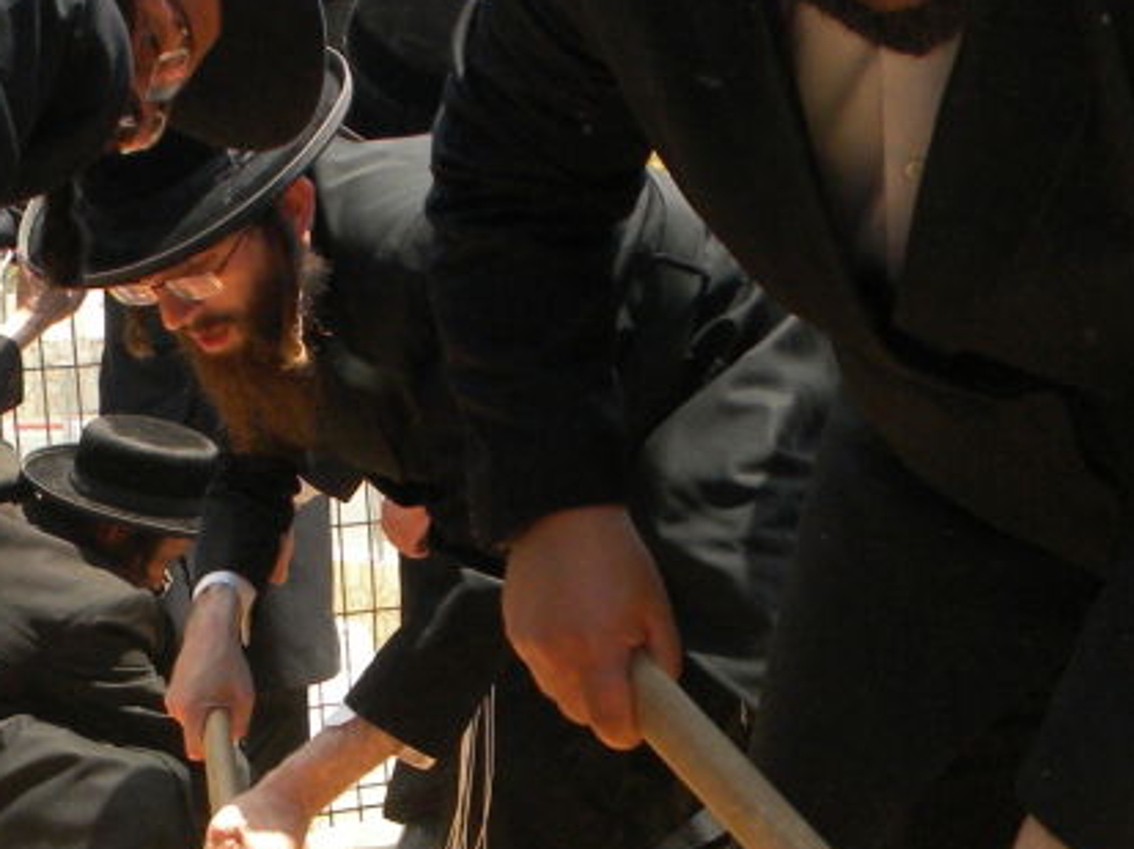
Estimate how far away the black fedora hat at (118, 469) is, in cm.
305.0
